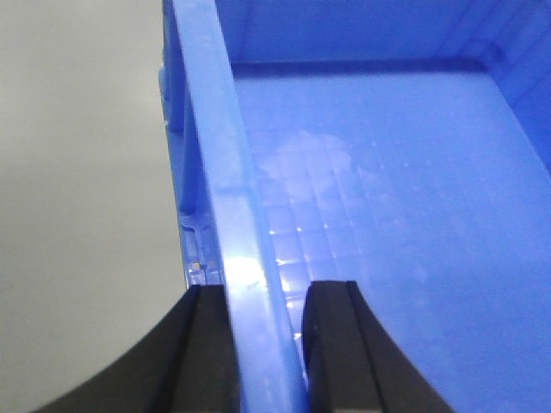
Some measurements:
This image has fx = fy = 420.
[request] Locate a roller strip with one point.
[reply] no roller strip in view
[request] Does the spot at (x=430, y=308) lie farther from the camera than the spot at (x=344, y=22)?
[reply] no
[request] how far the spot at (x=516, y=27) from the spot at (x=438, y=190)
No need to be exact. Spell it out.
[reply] eight inches
